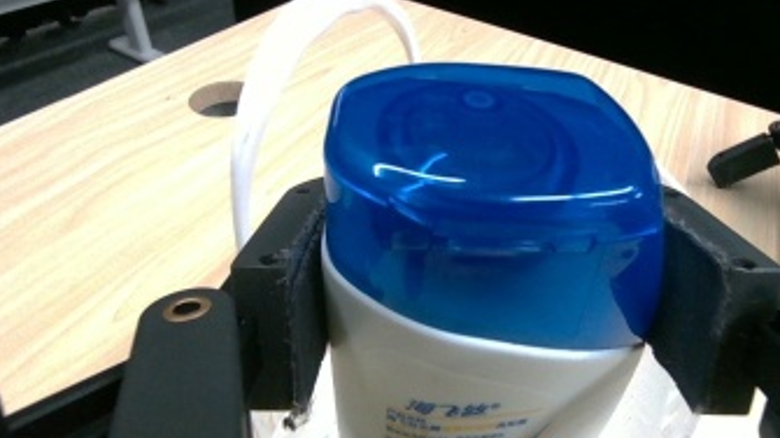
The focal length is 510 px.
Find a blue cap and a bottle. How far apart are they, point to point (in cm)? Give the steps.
Blue cap: at (494, 189), depth ≈ 6.5 cm
Bottle: at (492, 243), depth ≈ 6.5 cm
Offset in the image plane ≈ 0.7 cm
Depth offset = 6.5 - 6.5 = 0.0 cm
Distance = √(offset in the image plane² + depth offset²) = √(0.7² + 0.0²) = 0.7 cm
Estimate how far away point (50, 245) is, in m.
0.248
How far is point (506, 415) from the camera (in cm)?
7.8
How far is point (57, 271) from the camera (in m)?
0.237
